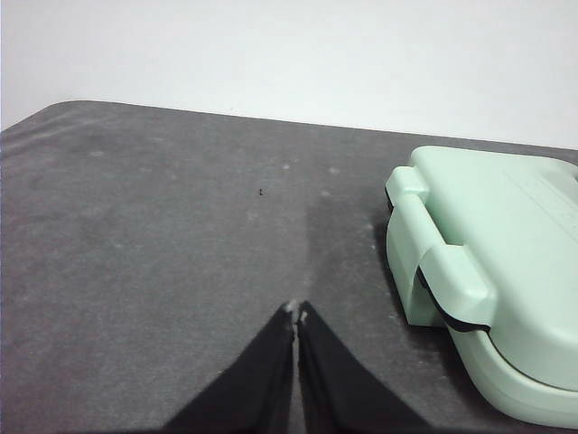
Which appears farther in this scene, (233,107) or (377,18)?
(233,107)

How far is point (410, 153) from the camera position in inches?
24.61

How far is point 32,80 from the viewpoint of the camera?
0.660 meters

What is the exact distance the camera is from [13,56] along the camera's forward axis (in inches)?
25.23

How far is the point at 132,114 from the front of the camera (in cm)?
65.3

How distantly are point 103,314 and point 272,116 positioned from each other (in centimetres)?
48.5

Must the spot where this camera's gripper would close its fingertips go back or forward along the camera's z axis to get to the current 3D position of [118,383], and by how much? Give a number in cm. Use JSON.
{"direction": "forward", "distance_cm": 11.6}

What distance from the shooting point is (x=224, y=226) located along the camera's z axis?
1.294 feet

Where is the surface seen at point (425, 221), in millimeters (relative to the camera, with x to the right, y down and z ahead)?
(93, 3, 293)

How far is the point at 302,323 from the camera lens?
0.110m

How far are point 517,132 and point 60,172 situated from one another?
0.711 meters

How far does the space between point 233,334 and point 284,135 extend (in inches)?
16.39

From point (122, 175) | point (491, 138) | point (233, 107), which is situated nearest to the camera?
point (122, 175)

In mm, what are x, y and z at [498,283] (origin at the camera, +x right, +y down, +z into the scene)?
(110, 36, 223)

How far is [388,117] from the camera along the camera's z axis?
710mm

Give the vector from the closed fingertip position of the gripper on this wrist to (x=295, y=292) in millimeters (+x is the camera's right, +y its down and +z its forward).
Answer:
(-1, 30, 200)

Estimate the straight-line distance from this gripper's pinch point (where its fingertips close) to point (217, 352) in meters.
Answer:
0.162

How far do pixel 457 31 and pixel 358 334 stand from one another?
55.4 centimetres

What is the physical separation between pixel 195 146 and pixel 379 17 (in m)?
0.344

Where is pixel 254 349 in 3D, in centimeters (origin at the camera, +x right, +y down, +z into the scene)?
(-0.9, 2.9, 9.2)

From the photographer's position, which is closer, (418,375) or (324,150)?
(418,375)

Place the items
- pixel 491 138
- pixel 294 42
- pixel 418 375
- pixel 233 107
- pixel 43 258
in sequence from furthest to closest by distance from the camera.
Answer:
pixel 491 138 → pixel 233 107 → pixel 294 42 → pixel 43 258 → pixel 418 375

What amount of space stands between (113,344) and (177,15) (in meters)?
0.524

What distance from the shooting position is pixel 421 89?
0.687 meters

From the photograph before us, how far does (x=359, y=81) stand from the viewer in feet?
2.220

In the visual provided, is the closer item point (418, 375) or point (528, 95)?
point (418, 375)

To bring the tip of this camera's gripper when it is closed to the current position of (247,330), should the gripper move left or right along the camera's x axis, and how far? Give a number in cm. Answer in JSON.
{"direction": "left", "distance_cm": 3.4}
